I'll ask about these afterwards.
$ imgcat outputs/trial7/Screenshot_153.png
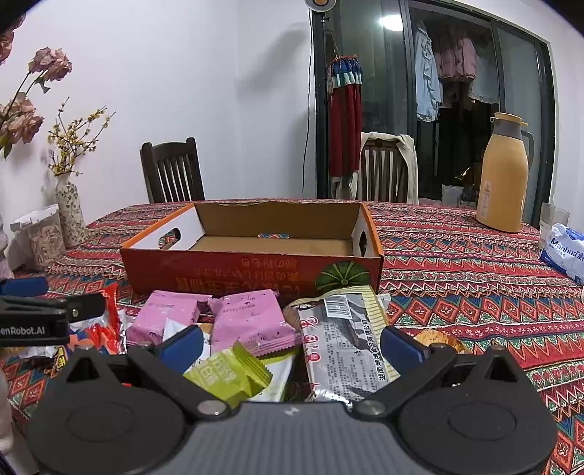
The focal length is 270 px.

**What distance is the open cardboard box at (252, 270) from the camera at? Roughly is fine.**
roughly 289 mm

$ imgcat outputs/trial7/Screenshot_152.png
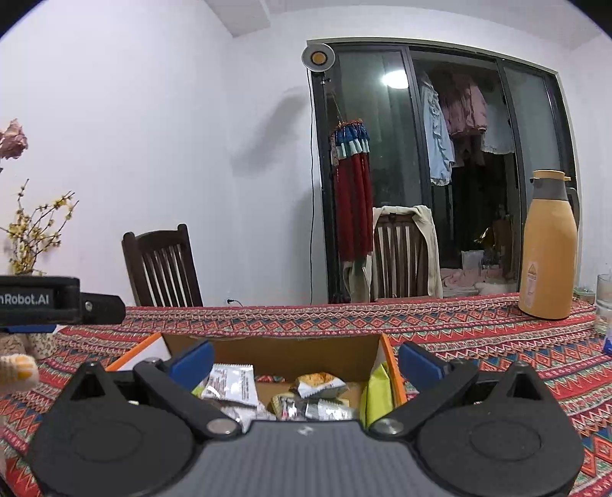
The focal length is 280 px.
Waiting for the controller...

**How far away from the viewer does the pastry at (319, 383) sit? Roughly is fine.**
roughly 308 mm

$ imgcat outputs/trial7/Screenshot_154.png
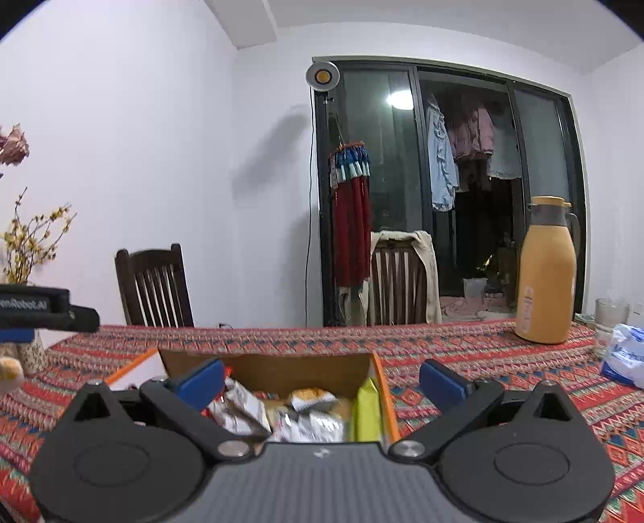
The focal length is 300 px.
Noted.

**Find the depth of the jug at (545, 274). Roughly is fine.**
roughly 491 mm

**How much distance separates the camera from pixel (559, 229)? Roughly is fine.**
roughly 472 mm

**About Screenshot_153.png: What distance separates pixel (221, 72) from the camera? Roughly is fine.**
roughly 1448 mm

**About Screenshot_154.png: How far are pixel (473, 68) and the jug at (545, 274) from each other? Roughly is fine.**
roughly 2250 mm

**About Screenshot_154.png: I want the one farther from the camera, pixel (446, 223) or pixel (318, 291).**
pixel (446, 223)

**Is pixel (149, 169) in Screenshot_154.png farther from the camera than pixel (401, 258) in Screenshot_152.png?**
no

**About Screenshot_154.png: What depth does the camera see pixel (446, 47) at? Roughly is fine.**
roughly 1659 mm

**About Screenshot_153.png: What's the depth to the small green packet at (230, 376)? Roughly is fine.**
roughly 168 mm

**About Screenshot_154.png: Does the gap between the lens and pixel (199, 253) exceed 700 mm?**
yes

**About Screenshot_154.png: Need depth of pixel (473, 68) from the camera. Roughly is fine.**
roughly 1682 mm

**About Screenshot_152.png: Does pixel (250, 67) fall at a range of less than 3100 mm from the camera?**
yes

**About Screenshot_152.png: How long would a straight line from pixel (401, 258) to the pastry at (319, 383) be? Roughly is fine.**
roughly 1406 mm

